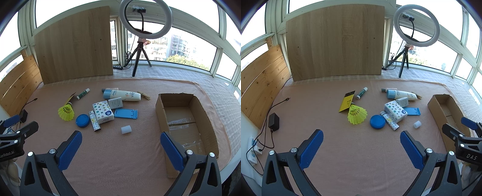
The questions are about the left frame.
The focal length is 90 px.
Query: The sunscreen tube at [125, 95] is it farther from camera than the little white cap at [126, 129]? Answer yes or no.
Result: Yes
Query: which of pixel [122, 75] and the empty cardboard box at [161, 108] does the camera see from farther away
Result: Pixel [122, 75]
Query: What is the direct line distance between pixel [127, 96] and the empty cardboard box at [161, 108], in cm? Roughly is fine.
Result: 14 cm
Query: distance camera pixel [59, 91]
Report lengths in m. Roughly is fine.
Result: 0.44 m
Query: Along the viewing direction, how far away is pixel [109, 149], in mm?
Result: 240 mm
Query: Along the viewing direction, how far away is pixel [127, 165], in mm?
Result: 208 mm
